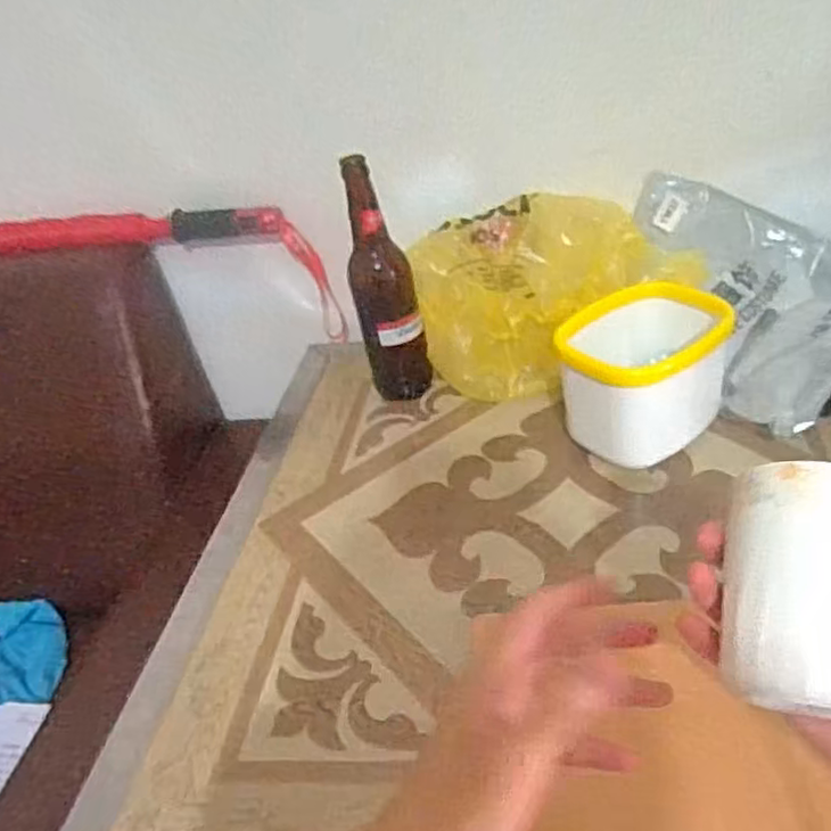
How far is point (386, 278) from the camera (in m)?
0.718
